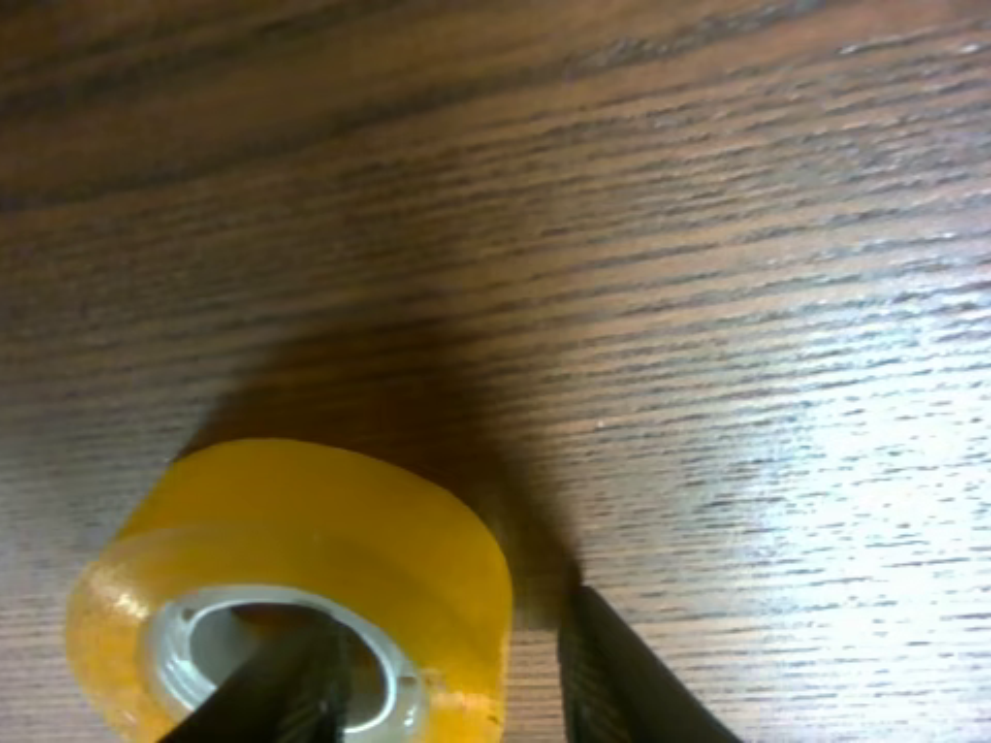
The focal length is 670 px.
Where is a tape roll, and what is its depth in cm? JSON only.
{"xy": [281, 527], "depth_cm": 7.8}
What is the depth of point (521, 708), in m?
0.11
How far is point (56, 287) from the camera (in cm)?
8.7
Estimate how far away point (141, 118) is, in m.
0.08
